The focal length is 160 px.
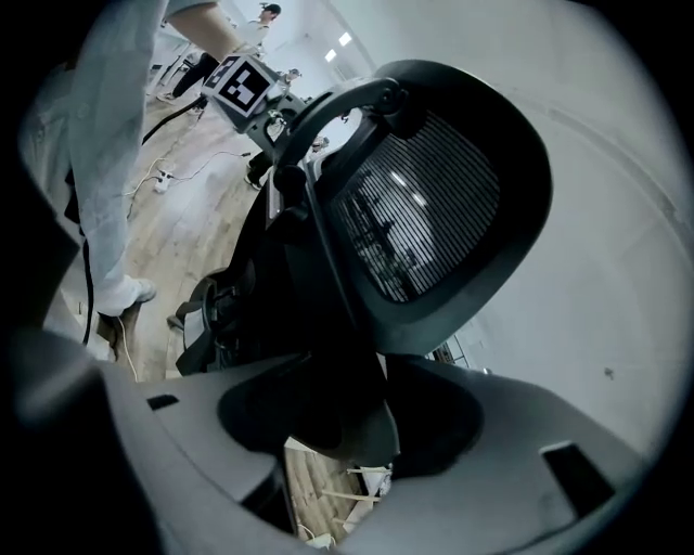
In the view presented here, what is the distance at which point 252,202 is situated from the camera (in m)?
1.60

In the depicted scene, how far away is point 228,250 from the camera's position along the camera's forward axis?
3.567ft

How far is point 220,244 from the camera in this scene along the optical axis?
1049 mm

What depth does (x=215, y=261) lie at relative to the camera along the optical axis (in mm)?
955

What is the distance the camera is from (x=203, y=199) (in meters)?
1.02

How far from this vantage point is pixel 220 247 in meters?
1.04

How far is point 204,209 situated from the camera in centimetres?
100.7
